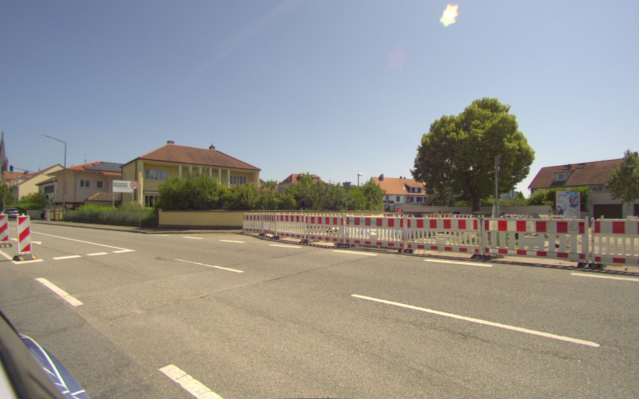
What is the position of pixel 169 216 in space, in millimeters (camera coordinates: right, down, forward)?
(-9431, 1127, 21622)

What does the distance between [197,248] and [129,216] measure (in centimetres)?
1842

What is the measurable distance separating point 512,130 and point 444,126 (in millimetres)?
6486

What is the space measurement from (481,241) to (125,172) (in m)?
42.4

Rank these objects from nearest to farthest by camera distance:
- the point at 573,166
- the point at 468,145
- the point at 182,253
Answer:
the point at 182,253
the point at 468,145
the point at 573,166

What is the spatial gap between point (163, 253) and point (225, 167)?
33740mm

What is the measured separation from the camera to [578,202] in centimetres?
3195

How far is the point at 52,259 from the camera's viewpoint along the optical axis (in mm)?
9450

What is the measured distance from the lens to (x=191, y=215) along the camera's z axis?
2071 cm

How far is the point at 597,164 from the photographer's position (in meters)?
55.8

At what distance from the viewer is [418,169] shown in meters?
38.3

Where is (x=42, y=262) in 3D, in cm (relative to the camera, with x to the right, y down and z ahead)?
(-735, 169, 896)

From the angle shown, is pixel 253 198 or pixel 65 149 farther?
pixel 65 149

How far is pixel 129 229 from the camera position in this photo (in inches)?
843

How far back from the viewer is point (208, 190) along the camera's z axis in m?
20.5

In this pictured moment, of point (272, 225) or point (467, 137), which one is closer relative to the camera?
point (272, 225)

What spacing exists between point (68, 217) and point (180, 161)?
1341cm

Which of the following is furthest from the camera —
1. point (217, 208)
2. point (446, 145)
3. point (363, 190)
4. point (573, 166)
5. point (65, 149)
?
point (573, 166)

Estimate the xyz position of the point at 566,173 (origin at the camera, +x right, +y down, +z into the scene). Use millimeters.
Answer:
(43991, -4187, 57860)

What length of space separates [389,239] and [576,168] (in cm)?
6510

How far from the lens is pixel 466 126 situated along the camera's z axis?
34.0 m

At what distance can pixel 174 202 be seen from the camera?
22.0m
